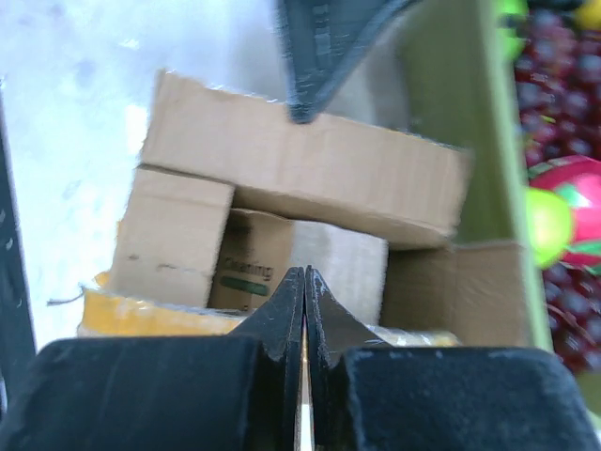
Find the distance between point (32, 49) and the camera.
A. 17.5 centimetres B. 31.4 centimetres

B

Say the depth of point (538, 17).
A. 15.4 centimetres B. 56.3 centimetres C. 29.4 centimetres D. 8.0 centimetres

C

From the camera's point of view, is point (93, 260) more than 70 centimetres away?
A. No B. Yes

A

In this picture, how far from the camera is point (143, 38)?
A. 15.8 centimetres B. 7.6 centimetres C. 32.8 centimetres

C

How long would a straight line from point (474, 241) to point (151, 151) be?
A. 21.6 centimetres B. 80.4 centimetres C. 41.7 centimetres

A

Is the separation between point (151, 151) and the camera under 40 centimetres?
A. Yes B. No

A

